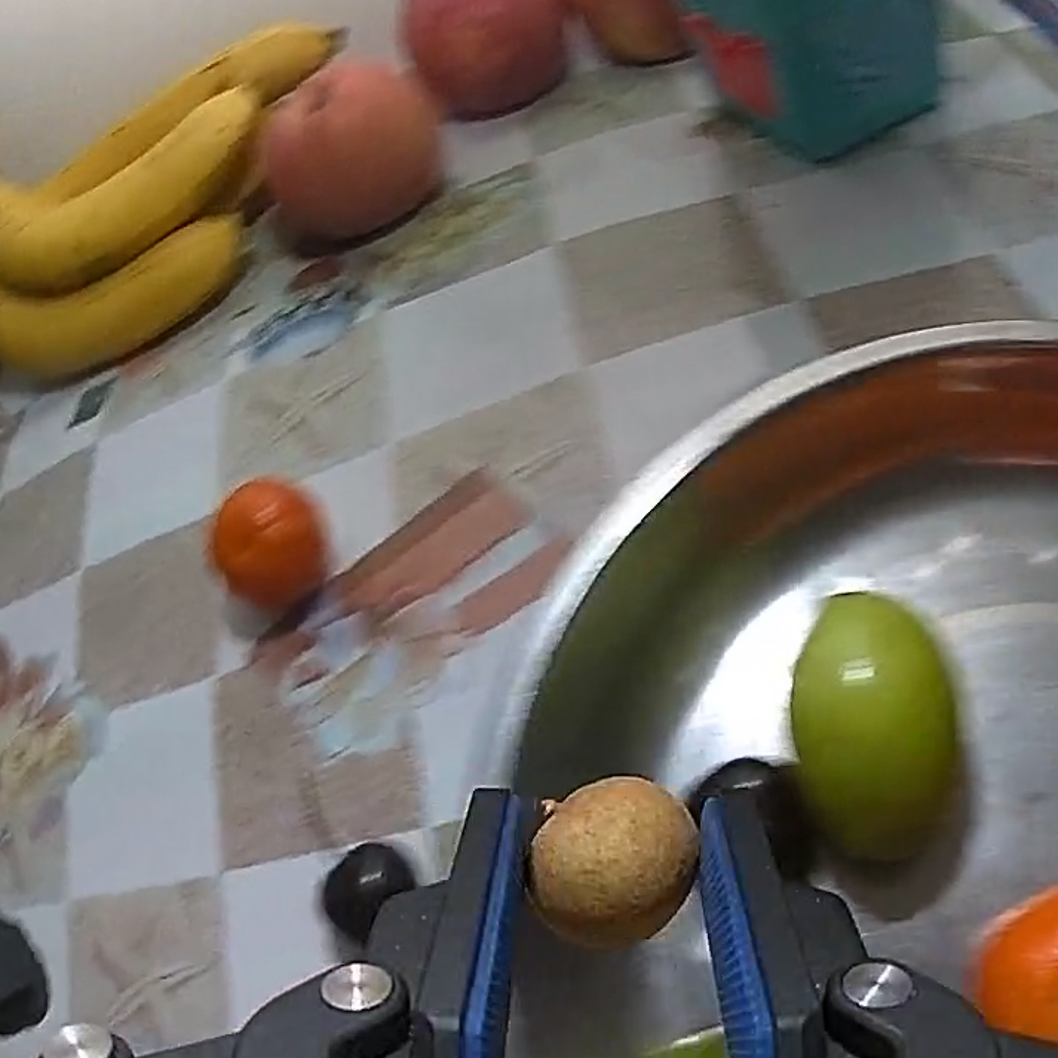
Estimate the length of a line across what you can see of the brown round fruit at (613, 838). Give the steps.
Real size: about 2.4 cm
Edge pixels: (613, 776), (613, 948)
Apparent size = 948 - 776 = 172 px
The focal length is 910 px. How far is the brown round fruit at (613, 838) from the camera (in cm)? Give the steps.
Distance from the camera = focal length * real size / apparent size = 910 * 2.4 / 172 = 12.7 cm
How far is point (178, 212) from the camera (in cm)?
32.7
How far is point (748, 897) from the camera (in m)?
0.09
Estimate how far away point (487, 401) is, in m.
0.28
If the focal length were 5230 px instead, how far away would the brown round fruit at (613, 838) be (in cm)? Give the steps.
Distance from the camera = focal length * real size / apparent size = 5230 * 2.4 / 172 = 73.0 cm
